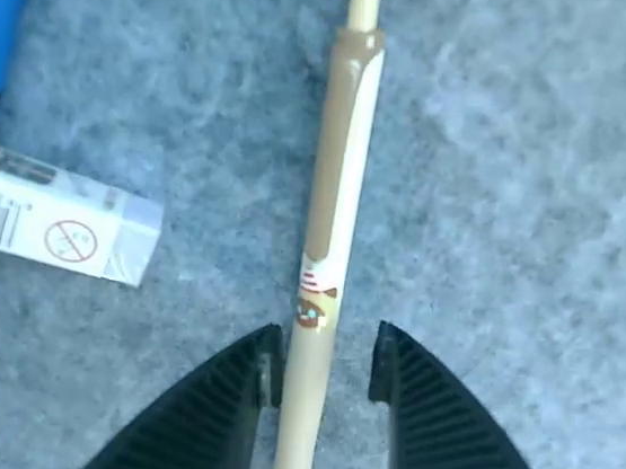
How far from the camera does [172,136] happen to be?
0.117m

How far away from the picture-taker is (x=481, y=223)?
121mm

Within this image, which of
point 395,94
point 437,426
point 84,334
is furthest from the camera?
point 84,334

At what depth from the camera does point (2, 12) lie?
102 millimetres

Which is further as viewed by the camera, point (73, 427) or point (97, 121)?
point (73, 427)

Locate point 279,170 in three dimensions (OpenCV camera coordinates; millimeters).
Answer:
(-8, -15, 119)

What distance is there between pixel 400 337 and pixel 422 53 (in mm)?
66

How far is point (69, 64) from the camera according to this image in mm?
112

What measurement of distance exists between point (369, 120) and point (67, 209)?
0.211ft

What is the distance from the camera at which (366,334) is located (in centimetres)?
13.3

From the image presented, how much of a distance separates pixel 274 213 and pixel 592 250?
0.078 meters

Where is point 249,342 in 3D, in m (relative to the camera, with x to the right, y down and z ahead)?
(-0.015, 0.026, 0.121)

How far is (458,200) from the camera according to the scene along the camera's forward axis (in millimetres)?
119

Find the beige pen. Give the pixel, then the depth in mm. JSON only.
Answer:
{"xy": [337, 177], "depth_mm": 110}

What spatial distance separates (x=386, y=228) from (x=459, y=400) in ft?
0.141

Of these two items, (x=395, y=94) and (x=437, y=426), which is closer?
(x=437, y=426)

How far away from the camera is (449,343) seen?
13.2 cm

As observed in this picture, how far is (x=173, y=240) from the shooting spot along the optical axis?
0.412 feet
